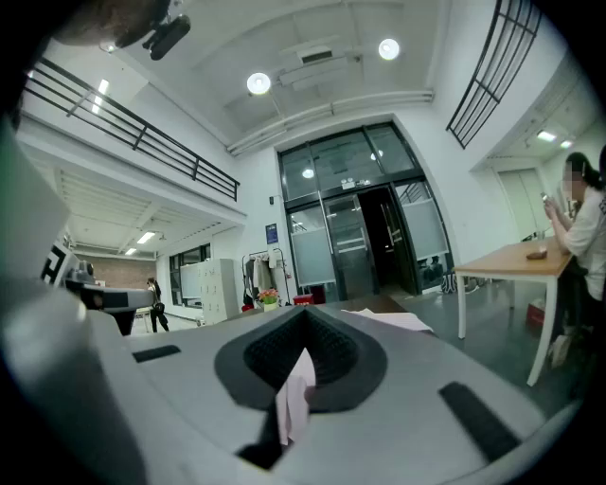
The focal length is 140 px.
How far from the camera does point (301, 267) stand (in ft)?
10.732

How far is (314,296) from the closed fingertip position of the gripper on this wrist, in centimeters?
330.8

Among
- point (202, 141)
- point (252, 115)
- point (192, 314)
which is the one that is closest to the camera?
point (202, 141)

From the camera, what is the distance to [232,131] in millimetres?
3501

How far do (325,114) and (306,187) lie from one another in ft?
6.818

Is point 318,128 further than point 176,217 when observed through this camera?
Yes

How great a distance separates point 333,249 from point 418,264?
6.102 feet

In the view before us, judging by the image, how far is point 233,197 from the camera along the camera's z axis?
353.2 cm

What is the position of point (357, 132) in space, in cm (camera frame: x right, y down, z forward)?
(146.4, -296.4, 335.6)

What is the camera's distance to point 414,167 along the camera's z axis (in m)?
2.798

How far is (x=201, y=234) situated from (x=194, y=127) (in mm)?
3097

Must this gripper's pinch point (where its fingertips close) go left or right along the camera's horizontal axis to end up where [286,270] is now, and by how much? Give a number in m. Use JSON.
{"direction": "left", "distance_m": 0.369}

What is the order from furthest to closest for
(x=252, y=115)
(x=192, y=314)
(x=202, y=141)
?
(x=192, y=314)
(x=252, y=115)
(x=202, y=141)

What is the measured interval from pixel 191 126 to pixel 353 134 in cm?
420.3

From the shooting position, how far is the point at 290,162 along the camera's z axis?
3.859m

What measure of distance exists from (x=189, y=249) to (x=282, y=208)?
4190 mm

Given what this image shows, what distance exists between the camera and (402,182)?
278.7cm

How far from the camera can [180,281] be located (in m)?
4.591

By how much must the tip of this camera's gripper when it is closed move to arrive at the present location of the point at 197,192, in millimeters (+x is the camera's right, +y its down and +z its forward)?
(-1959, -870, 2077)

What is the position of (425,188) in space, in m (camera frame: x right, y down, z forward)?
(2.822, -1.140, 2.677)

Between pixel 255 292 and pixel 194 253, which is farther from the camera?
pixel 194 253

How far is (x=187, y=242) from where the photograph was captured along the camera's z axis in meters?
4.264

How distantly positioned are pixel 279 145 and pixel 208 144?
194.4cm

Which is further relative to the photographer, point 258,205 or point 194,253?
point 194,253

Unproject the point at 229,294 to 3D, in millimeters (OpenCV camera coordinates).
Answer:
(-1812, 1356, 3061)

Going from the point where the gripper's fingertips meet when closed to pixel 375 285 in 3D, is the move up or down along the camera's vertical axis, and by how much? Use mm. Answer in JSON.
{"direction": "down", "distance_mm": 936}

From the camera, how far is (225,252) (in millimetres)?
3591
